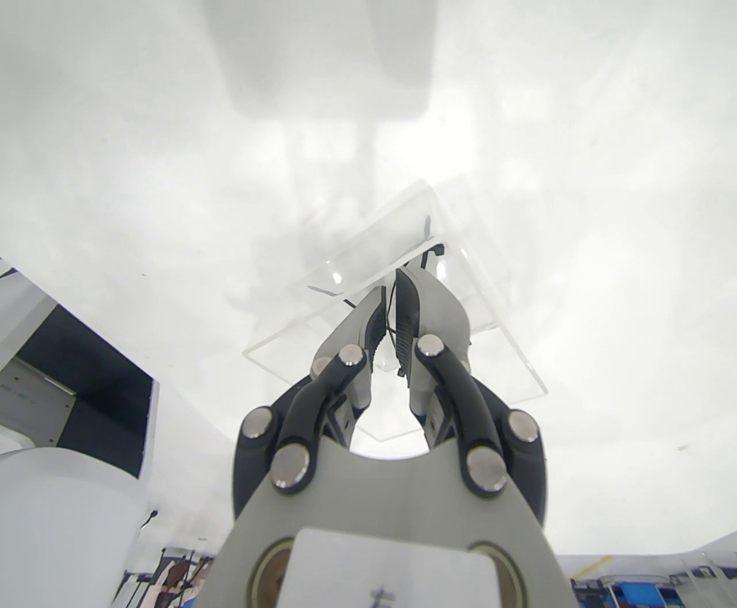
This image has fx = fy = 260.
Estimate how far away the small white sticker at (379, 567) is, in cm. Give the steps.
Physical span ≈ 3.5 cm
Edge pixels: (287, 567), (494, 567)
Span in pixels = 494 - 287 = 207 px
Depth = focal length * physical span / span in pixels = 260 * 3.5 / 207 = 4.4 cm
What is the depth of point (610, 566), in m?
2.943
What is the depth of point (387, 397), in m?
0.195
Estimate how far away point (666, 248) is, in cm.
11.8
